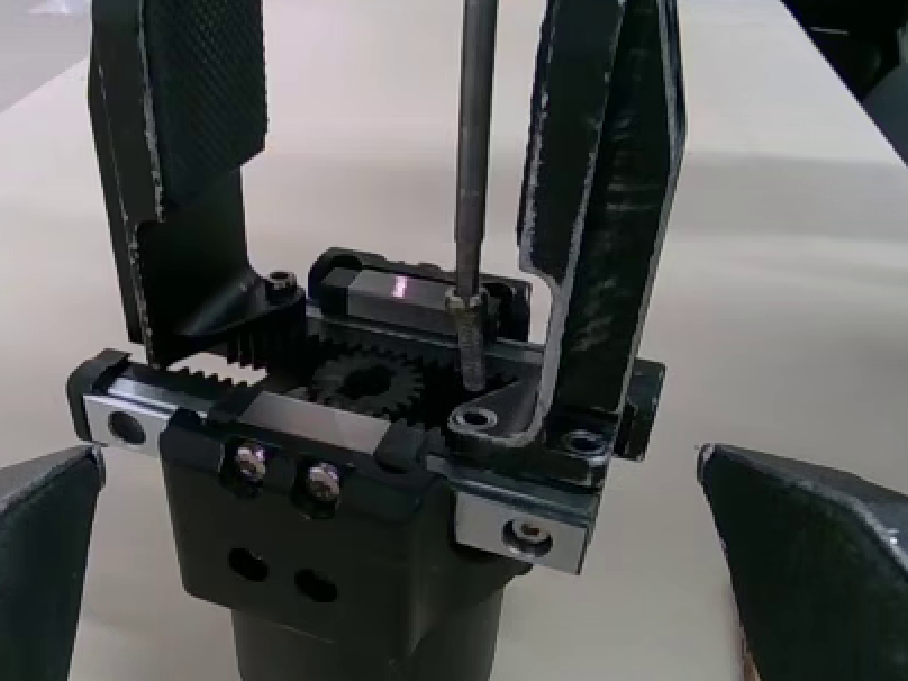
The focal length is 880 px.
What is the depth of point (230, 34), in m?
0.11
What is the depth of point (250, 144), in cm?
12.2
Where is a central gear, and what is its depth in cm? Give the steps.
Pixel: (383, 387)
Edge pixels: (314, 373), (420, 394)
Apparent size = √((420 − 314)² + (394 − 373)²) = 108 px
Real size ≈ 1.7 cm
Distance from the camera = focal length × real size / apparent size = 880 × 1.7 / 108 = 13.9 cm
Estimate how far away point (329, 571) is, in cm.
11.4
